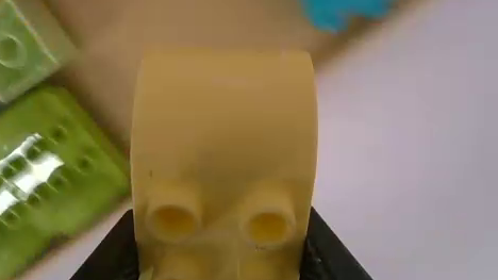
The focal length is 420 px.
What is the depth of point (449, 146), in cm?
16.9
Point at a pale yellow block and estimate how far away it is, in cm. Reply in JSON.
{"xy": [225, 167], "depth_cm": 7.6}
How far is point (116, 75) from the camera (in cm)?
17.9
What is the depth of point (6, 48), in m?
0.161
